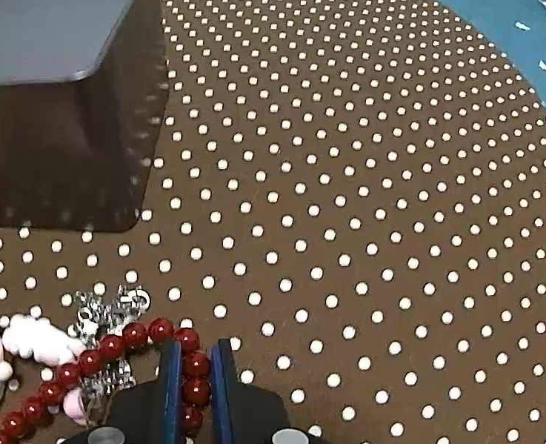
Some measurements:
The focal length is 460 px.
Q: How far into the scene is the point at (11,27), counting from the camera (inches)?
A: It's roughly 5.0 in from the lens.
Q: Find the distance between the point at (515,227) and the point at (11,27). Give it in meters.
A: They're about 0.210 m apart.
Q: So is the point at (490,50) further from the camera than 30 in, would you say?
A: Nope
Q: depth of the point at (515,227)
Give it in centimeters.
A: Estimated at 17.7 cm.
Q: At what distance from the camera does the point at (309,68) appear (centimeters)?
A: About 23.2 cm from the camera.
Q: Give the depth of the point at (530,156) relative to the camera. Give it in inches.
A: Depth: 8.1 in.
